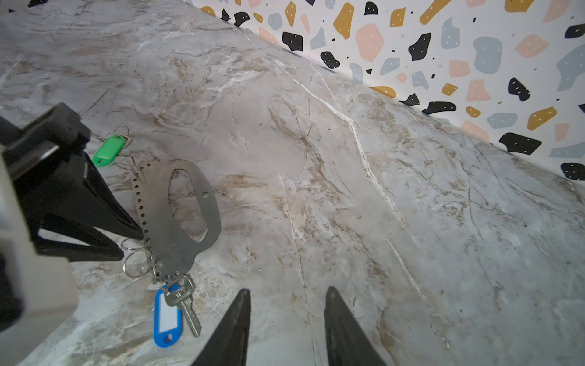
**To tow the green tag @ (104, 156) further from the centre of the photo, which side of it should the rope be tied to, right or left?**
left

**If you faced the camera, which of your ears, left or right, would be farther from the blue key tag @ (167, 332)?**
left

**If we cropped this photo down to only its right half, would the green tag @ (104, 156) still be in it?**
no

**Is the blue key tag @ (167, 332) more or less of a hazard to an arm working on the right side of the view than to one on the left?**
less

